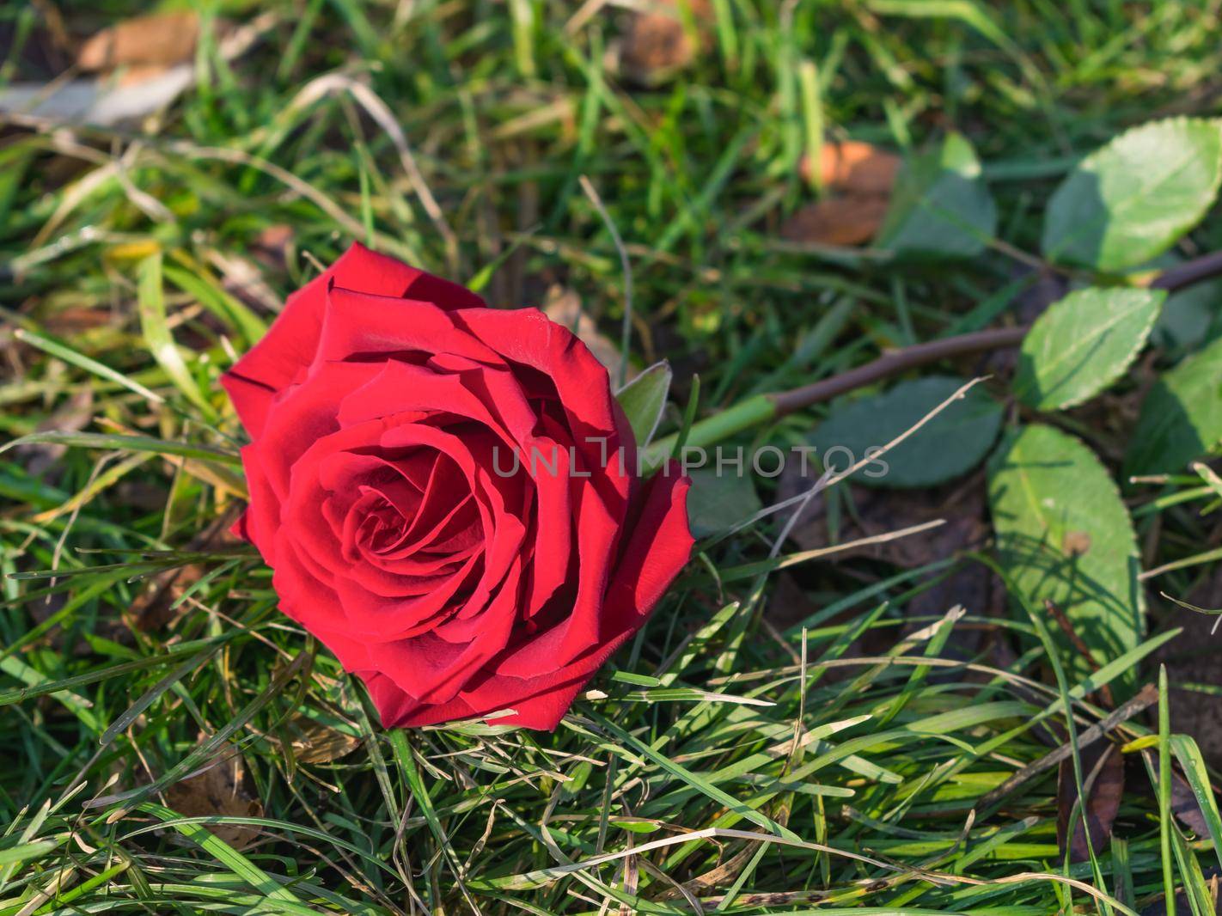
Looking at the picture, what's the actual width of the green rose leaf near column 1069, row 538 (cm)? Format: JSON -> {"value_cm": 3.0}
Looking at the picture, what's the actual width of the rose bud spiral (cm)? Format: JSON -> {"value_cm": 8.9}
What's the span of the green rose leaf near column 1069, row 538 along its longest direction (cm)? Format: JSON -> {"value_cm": 5.6}
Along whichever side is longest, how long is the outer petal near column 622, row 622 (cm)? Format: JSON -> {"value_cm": 6.7}
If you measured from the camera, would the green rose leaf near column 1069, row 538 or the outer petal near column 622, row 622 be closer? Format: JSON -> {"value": "outer petal"}
